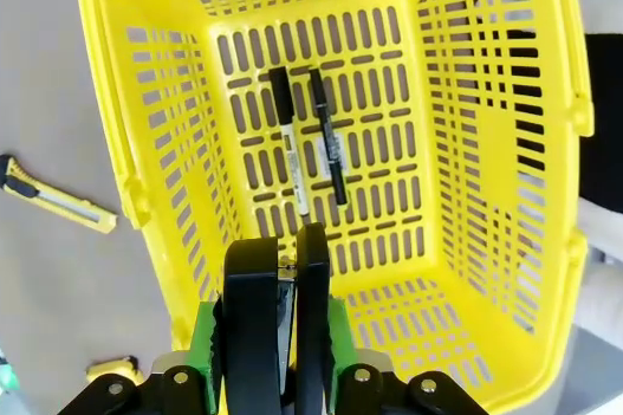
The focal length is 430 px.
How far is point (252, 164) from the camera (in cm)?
38.9
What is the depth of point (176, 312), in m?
0.228
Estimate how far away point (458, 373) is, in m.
0.298
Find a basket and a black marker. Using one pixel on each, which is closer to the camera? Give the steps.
Basket: at (433, 7), depth ≈ 31.0 cm
Black marker: at (317, 84), depth ≈ 36.0 cm
Comparison: 31.0 < 36.0
Closer: basket
